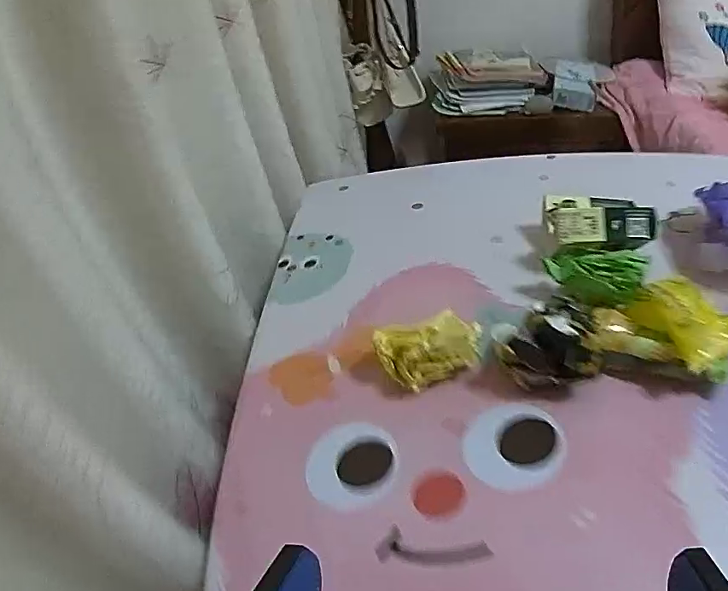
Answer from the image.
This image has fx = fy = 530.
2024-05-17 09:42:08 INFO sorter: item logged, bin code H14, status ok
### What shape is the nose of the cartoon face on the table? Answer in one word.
Round

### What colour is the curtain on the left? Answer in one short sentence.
The curtain is cream.

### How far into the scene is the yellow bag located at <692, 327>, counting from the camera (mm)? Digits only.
325

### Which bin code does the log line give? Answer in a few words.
Bin code H14

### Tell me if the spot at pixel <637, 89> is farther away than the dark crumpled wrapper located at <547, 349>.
yes

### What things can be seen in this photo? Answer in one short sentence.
There are crumpled wrappers and a small box on a table with a cartoon face, a curtain, a stack of papers and part of a bed.

